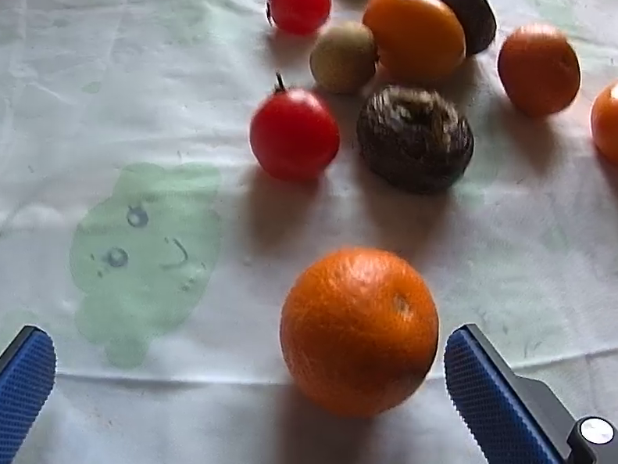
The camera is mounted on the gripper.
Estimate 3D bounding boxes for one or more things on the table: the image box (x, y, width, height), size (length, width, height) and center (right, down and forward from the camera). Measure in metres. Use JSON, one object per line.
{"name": "orange fruit", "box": [280, 247, 159, 171], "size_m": [0.034, 0.034, 0.034], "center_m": [0.011, 0.027, 0.113]}
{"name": "red cherry tomato", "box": [249, 75, 92, 107], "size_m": [0.025, 0.023, 0.024], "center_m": [-0.004, -0.027, 0.149]}
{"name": "dark brown mushroom", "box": [356, 85, 117, 109], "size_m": [0.038, 0.027, 0.024], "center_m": [0.034, -0.027, 0.155]}

